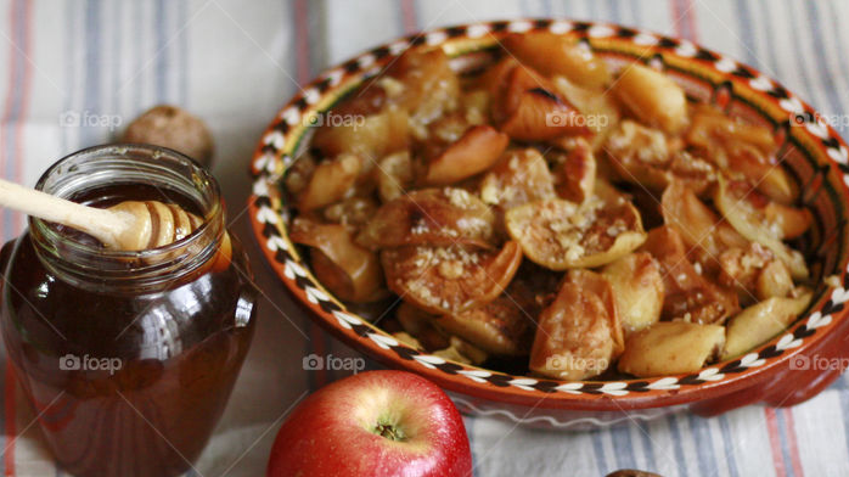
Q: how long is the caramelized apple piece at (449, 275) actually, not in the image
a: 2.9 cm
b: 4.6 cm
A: b
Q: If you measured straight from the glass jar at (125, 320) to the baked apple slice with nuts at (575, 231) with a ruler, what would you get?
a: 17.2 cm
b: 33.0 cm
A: a
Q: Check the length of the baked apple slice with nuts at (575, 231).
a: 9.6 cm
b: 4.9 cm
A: b
